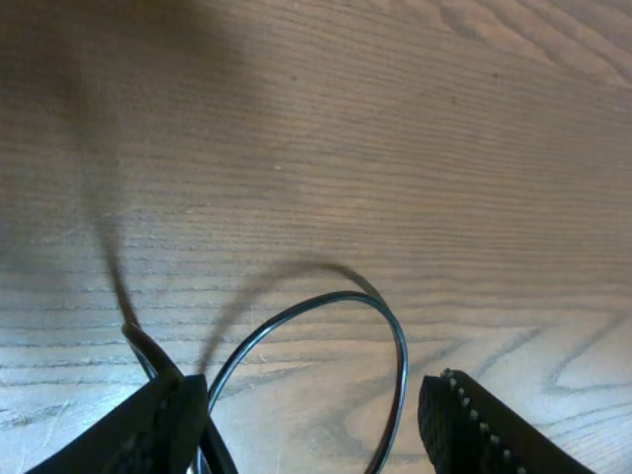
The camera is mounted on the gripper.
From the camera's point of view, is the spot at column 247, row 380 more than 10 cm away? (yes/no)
Yes

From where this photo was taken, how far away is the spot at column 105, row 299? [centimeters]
18.1 cm

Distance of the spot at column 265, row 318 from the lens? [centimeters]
21.7 cm

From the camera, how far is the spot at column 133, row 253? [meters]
0.184 m

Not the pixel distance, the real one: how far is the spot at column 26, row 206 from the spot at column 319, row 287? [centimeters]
13.0 cm

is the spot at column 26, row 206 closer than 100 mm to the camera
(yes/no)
No

